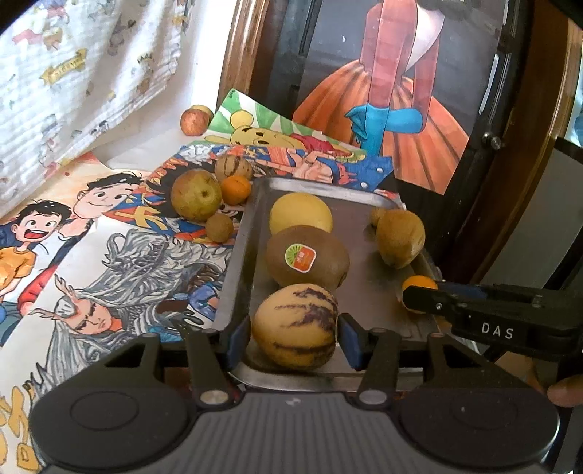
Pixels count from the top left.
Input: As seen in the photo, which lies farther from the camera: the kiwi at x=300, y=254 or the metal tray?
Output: the metal tray
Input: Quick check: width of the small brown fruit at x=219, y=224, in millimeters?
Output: about 26 mm
